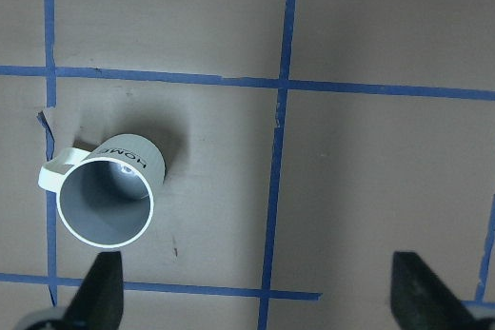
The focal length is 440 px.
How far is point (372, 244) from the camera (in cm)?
48.4
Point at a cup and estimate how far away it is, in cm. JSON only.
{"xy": [106, 187], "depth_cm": 46.8}
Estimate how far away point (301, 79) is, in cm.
45.5
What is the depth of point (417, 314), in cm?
12.6
